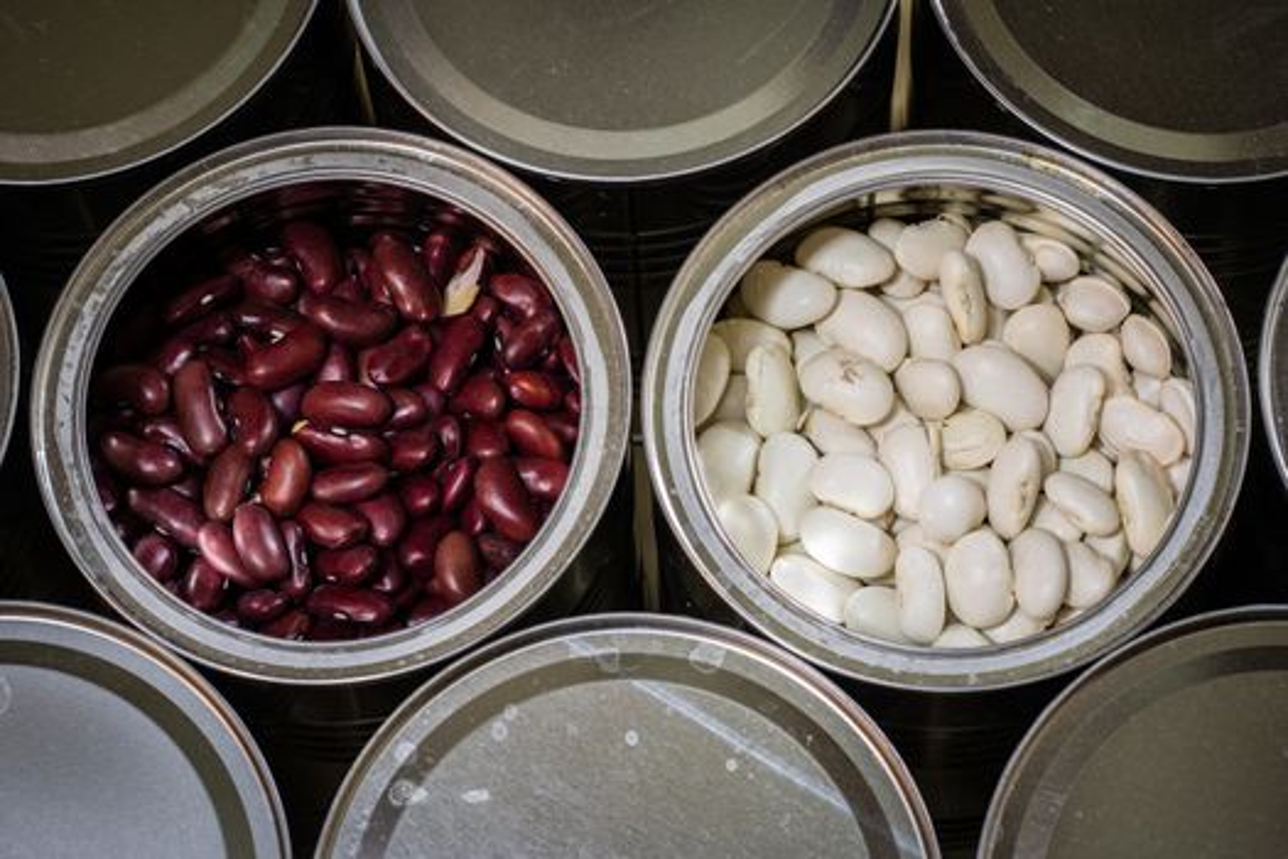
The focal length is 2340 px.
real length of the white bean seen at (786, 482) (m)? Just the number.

0.015

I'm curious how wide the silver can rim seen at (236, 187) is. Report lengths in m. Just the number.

0.079

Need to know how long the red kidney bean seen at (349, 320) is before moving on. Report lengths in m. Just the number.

0.013

